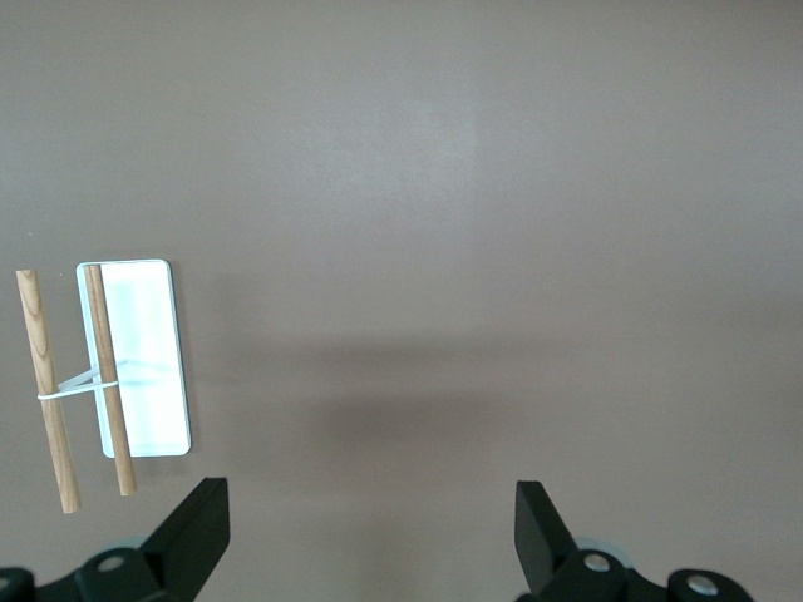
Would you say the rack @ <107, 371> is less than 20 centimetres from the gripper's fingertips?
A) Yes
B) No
B
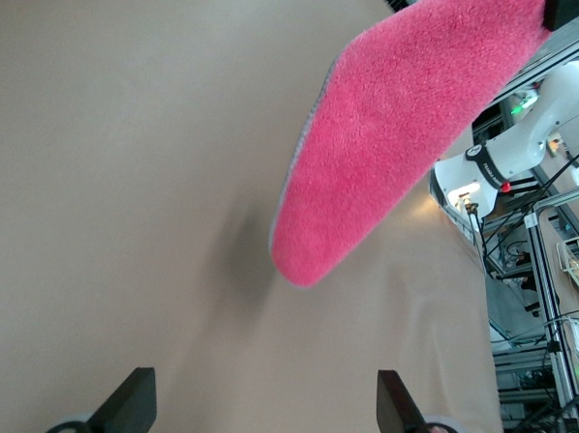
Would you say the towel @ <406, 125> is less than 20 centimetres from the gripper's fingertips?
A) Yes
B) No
A
